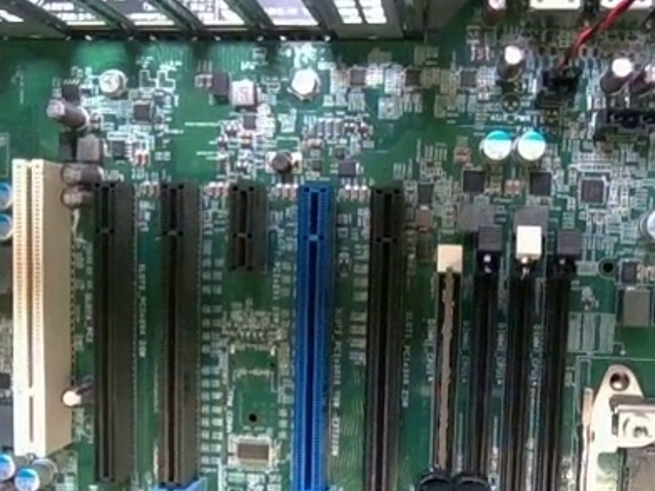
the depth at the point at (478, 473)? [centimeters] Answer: 18.3
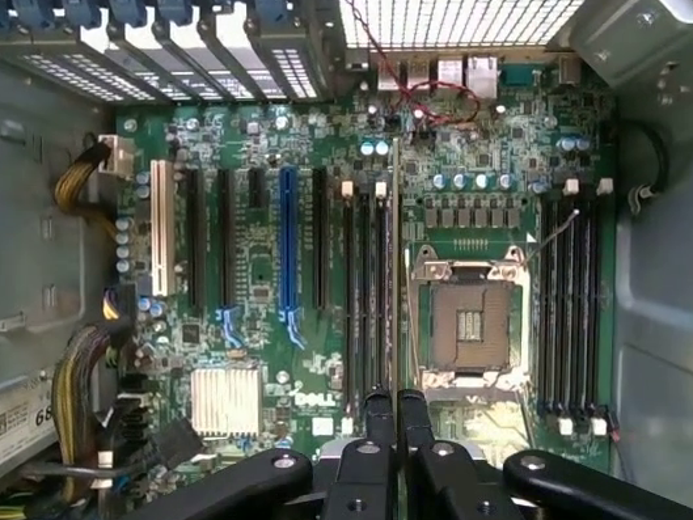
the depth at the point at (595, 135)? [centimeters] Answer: 32.1
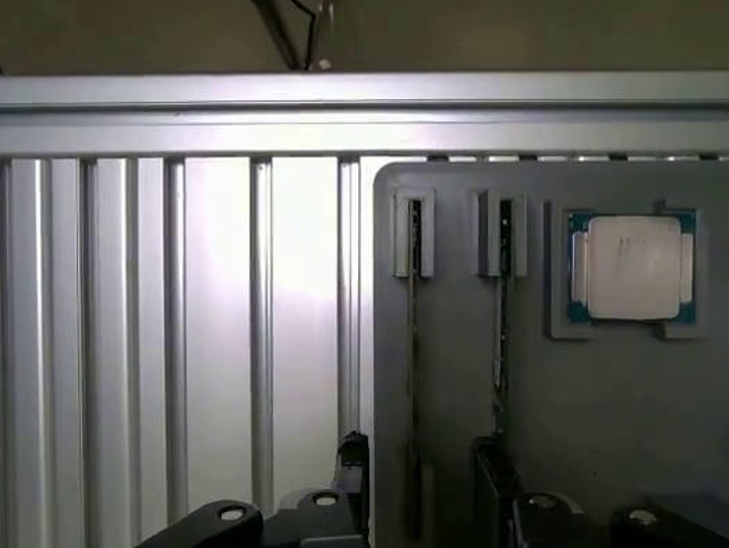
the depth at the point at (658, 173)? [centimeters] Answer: 23.3
